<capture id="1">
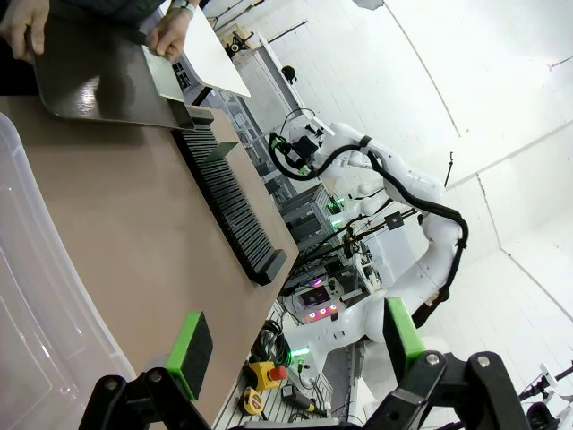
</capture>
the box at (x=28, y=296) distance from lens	0.3 m
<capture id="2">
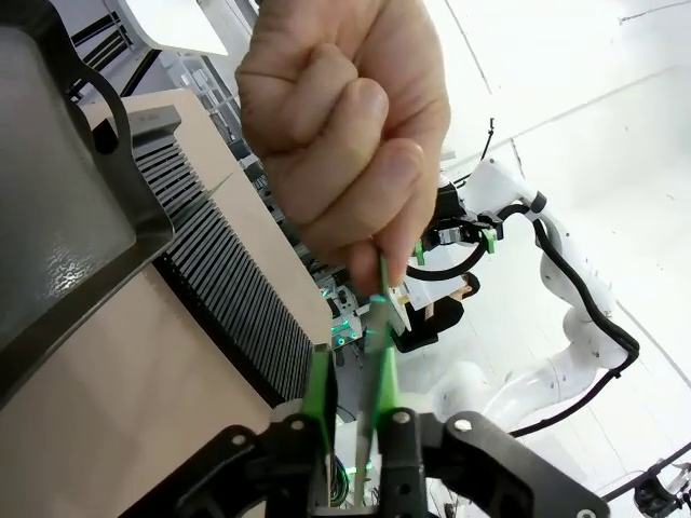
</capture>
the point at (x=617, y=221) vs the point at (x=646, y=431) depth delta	1.7 m
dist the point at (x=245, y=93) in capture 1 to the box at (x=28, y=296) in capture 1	1.4 m
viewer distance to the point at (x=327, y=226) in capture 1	2.7 m
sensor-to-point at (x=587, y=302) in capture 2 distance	0.6 m
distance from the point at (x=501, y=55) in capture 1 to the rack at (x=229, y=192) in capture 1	4.3 m
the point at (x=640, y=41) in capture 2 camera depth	3.0 m
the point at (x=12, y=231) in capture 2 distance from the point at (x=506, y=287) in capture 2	4.3 m
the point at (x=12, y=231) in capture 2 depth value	0.2 m
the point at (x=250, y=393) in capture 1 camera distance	0.7 m
